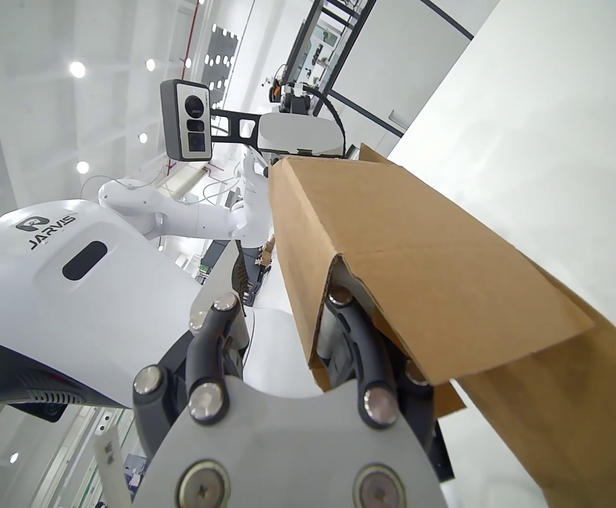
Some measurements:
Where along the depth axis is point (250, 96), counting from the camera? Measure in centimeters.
571.5 centimeters

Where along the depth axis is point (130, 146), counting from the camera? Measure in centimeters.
455.7 centimeters

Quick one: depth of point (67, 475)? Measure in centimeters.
313.0 centimeters

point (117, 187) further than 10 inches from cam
Yes

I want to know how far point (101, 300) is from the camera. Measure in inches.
11.5 inches

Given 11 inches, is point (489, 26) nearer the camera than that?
No

